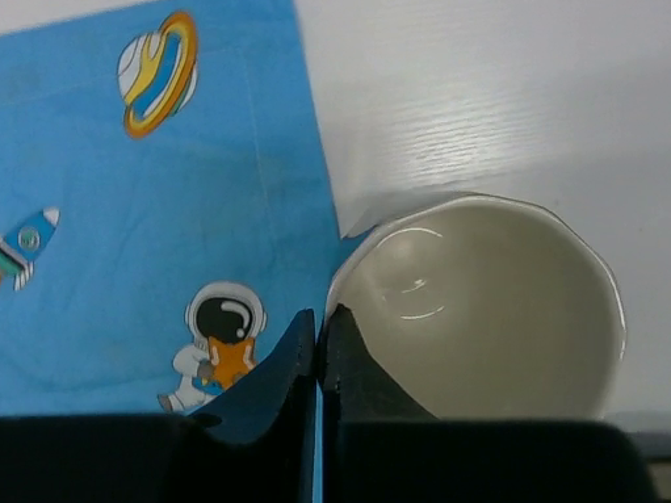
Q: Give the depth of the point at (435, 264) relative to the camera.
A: Around 8.5 inches.
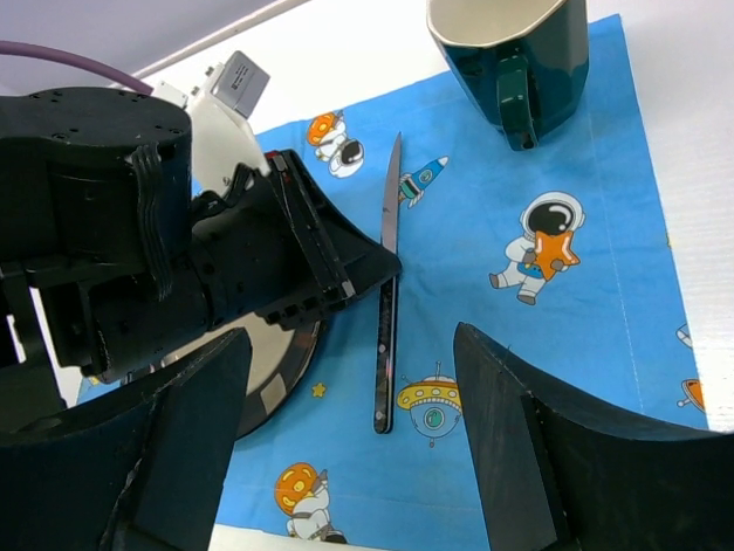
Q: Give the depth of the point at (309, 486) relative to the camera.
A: Around 13.0 inches.
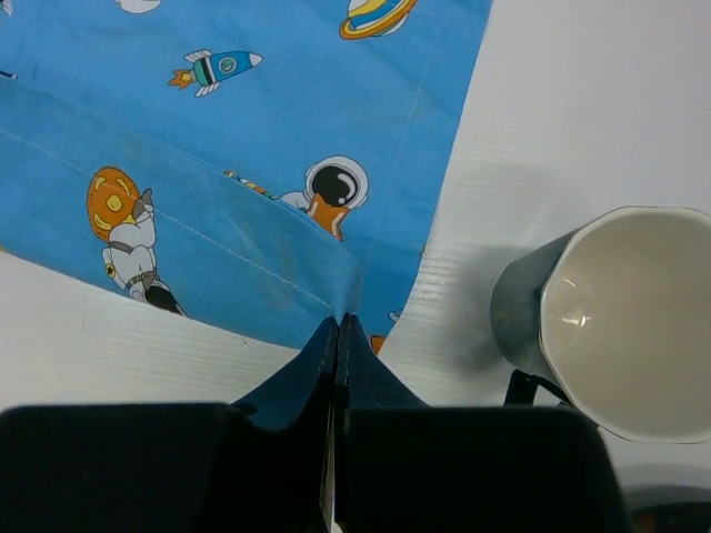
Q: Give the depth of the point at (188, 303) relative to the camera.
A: Around 7.7 inches.
